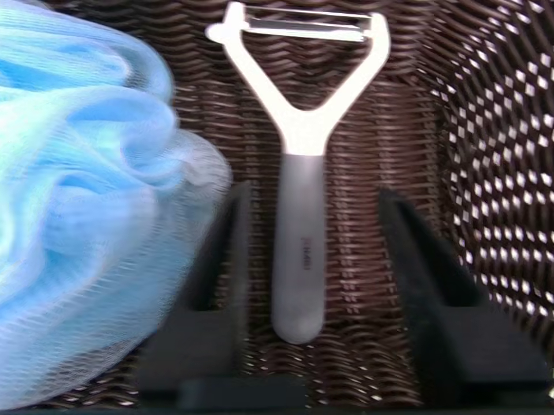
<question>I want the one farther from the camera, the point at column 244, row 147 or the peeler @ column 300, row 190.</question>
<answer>point at column 244, row 147</answer>
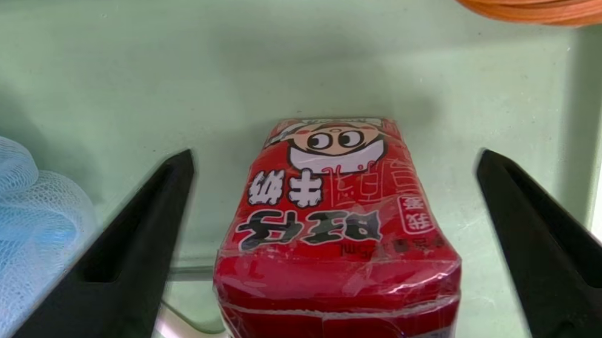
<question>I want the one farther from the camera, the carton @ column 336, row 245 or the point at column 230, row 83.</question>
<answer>point at column 230, row 83</answer>
